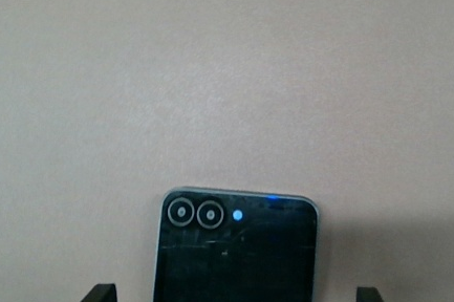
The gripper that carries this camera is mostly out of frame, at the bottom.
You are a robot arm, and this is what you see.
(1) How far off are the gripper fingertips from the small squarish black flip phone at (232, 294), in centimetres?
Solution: 1.9 centimetres, roughly.
